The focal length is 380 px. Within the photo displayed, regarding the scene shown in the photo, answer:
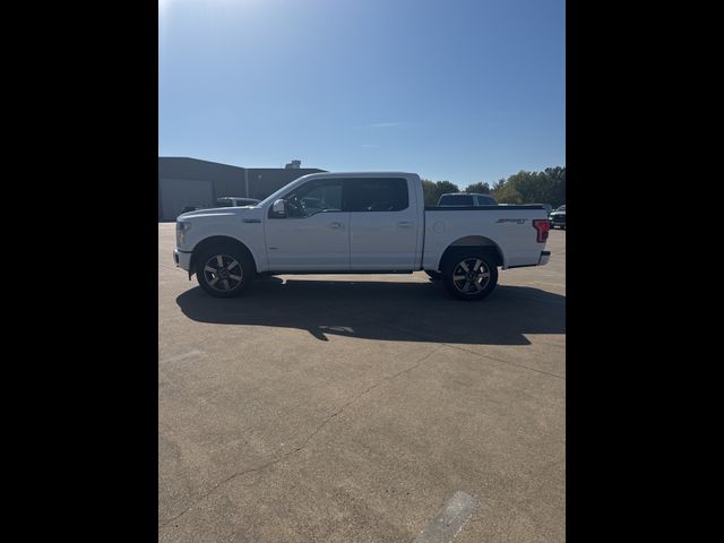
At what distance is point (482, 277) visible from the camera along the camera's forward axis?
20.6ft

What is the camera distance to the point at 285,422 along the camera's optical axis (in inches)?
106

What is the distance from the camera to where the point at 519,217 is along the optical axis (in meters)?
6.12

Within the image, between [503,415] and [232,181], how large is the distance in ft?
177

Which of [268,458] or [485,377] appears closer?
[268,458]

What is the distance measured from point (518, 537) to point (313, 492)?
103cm

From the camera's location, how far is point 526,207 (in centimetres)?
618

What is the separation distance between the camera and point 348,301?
629 centimetres

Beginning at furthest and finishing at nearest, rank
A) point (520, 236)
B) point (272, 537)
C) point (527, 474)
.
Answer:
point (520, 236) → point (527, 474) → point (272, 537)

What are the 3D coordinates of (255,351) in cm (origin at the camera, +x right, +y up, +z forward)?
(-114, -85, 403)

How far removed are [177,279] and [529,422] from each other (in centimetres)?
751

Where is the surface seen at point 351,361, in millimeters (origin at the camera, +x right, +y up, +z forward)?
(-107, -895, 3758)

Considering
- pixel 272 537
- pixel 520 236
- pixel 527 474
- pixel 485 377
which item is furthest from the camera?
pixel 520 236

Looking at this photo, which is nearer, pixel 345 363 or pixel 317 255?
pixel 345 363

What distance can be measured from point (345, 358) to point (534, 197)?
195ft

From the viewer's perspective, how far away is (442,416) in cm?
277

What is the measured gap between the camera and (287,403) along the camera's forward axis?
2.96m

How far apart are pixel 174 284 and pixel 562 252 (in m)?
13.0

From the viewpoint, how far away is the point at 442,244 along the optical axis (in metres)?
6.22

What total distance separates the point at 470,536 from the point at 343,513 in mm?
616

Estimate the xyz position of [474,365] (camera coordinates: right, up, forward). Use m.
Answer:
(1.09, -0.92, 3.67)

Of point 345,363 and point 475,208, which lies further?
point 475,208

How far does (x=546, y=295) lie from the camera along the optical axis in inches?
271
